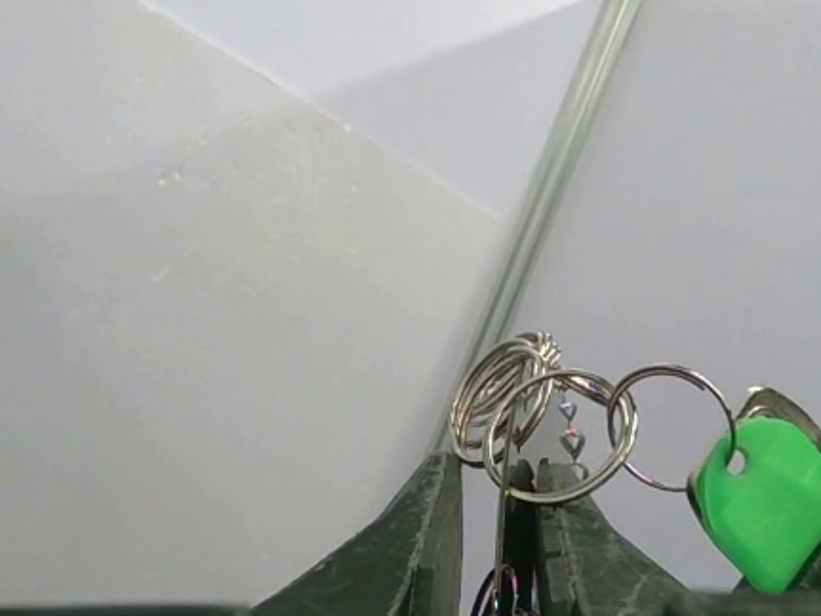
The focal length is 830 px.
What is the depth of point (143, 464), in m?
0.75
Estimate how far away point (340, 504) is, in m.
0.96
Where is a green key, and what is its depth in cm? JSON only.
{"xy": [770, 506], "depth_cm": 11.9}
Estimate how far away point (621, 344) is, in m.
0.94
